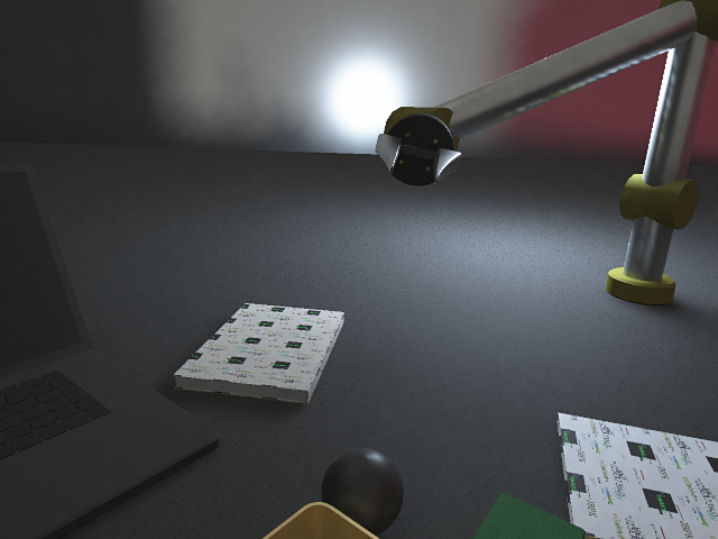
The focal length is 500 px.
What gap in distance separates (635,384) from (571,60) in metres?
0.44

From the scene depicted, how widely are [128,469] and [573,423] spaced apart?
384 mm

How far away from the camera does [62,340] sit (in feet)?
1.79

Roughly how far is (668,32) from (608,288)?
38.9 cm

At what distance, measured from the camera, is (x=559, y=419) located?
47.2 cm

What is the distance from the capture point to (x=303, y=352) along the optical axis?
0.57 metres

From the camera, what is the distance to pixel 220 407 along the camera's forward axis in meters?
0.49

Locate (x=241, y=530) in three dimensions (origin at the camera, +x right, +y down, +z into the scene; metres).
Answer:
(-0.081, 0.180, 0.346)

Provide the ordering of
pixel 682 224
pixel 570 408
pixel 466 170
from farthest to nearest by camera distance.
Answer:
1. pixel 466 170
2. pixel 682 224
3. pixel 570 408

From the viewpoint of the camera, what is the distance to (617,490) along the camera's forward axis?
38.4 cm

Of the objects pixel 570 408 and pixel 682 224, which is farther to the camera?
pixel 682 224

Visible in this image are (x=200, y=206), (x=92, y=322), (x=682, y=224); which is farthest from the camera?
(x=200, y=206)

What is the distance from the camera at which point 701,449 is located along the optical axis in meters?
0.44

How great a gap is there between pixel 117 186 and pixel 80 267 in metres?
0.95

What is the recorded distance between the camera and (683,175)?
760 mm

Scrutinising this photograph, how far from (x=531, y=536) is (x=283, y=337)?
360 mm

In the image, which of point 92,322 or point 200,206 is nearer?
point 92,322

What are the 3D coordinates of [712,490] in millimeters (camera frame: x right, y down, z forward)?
(274, 171, 388)

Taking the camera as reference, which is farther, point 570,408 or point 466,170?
point 466,170

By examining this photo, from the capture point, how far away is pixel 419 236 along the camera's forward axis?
3.905 ft

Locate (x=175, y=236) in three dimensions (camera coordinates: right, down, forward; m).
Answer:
(-0.404, -0.073, 1.104)

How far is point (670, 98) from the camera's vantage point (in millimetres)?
736

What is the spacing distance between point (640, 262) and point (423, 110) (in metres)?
0.43
